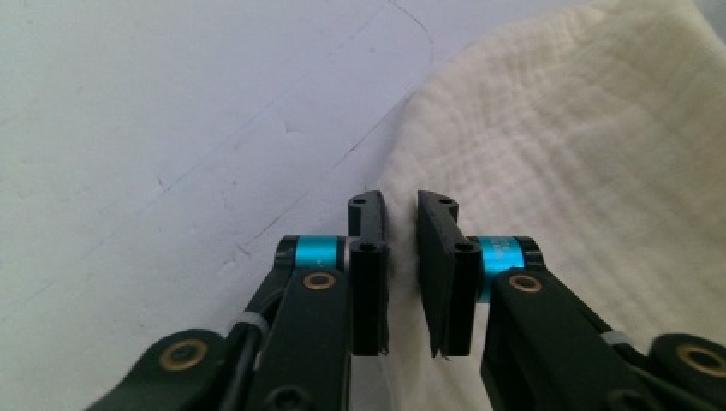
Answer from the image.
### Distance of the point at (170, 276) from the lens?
around 11.6 centimetres

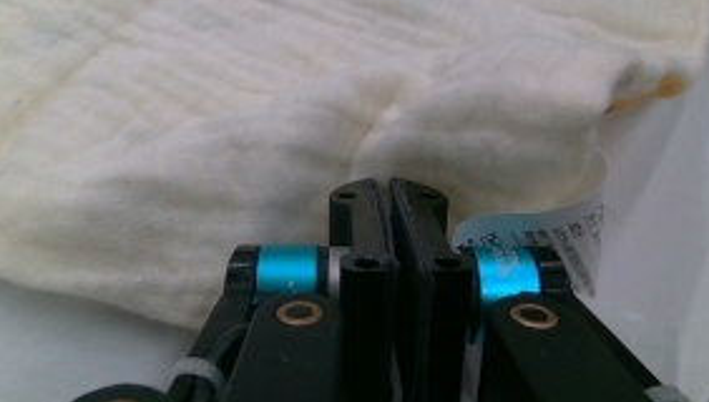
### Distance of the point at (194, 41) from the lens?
around 14.2 centimetres

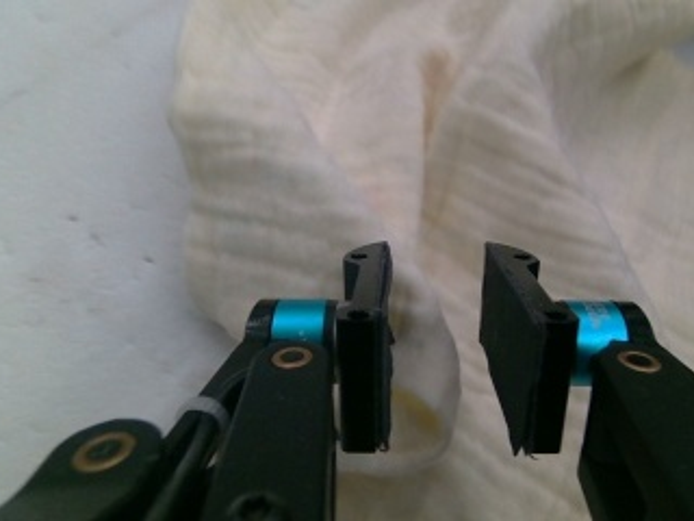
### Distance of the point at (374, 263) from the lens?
around 9.1 centimetres

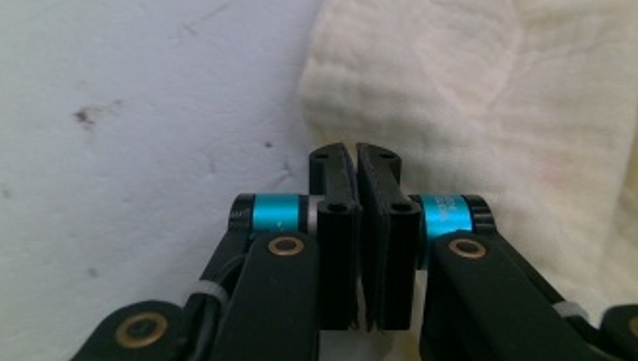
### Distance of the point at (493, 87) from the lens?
around 12.7 centimetres

